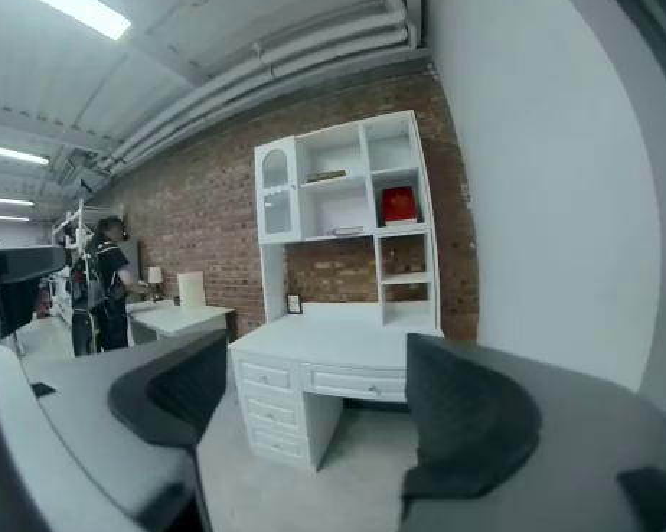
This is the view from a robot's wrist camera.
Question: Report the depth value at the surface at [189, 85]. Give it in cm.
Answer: Its depth is about 125.2 cm.

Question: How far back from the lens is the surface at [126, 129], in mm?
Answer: Close to 1714 mm.

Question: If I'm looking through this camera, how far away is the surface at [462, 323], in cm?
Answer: I'd estimate 135.0 cm.

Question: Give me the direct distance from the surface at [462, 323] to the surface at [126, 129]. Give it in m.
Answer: Around 4.050 m.

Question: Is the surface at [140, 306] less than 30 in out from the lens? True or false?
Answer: False

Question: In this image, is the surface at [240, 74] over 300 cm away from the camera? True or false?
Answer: False

